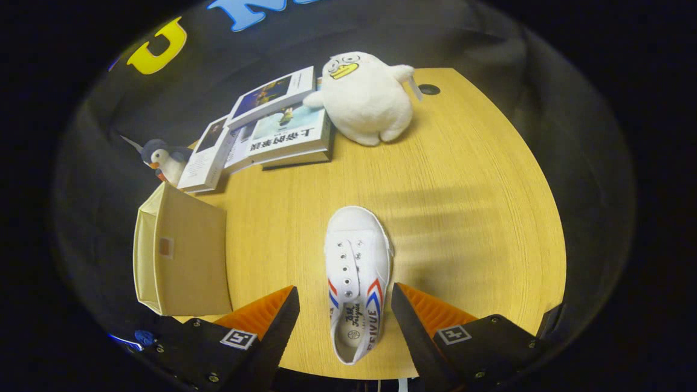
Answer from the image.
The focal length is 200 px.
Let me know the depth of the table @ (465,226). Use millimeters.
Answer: Around 235 mm
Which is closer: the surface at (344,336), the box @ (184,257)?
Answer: The surface at (344,336)
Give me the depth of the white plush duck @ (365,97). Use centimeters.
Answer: Around 24.7 cm
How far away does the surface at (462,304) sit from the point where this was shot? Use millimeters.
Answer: Around 192 mm
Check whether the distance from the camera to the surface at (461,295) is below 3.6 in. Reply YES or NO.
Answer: NO
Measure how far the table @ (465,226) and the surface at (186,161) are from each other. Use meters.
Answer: Around 0.700 m
